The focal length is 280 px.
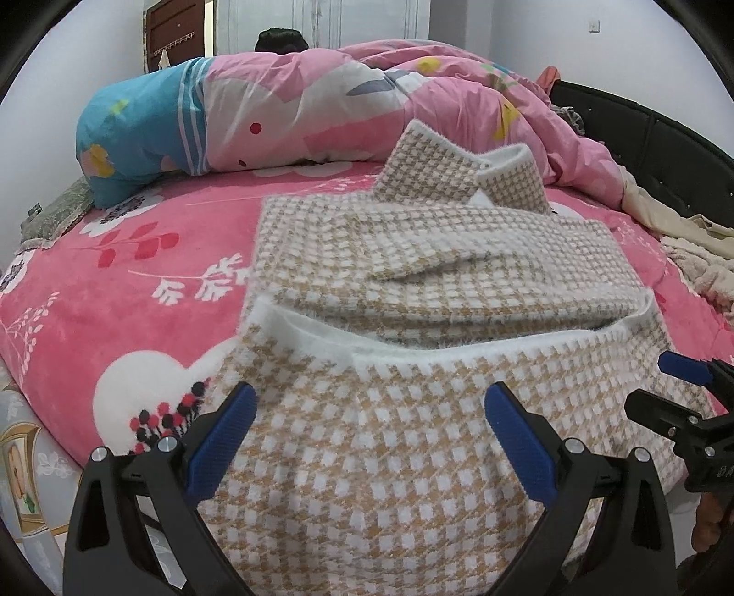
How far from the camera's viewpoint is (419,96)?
1.272 feet

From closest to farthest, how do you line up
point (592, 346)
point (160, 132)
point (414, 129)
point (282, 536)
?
point (282, 536) → point (592, 346) → point (414, 129) → point (160, 132)

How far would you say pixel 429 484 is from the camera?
118 mm

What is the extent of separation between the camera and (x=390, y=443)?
0.130 meters

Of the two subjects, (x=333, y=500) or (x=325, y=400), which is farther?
(x=325, y=400)

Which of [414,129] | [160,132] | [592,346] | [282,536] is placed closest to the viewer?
[282,536]

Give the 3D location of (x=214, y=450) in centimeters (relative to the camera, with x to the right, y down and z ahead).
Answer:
(-4.8, 4.4, 7.1)

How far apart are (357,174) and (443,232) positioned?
0.907 ft

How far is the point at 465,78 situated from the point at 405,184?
1.377 feet

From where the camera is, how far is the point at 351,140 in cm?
42.5

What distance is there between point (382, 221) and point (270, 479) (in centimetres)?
21.8

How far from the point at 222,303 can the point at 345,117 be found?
363 millimetres

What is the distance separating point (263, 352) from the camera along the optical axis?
0.463ft

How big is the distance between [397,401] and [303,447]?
0.180 feet

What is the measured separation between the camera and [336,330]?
0.171 m

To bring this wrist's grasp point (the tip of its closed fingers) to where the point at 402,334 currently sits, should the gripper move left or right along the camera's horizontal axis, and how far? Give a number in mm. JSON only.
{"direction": "right", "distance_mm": 22}

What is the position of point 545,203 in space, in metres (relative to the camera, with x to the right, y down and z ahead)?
(0.250, -0.147, 0.318)

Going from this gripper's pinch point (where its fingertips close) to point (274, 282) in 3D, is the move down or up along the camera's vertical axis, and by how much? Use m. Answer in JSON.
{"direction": "up", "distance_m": 0.052}

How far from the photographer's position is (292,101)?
0.354 meters

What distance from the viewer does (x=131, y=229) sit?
32.2cm

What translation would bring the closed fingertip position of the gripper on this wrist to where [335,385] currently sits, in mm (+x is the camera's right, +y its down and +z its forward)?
(-17, 8, 20)

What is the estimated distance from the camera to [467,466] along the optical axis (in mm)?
120

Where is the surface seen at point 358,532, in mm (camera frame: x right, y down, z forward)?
(-4, 110, 106)

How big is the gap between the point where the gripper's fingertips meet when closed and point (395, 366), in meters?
0.028

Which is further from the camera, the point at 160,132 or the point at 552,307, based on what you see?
the point at 160,132

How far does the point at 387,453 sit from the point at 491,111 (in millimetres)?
573
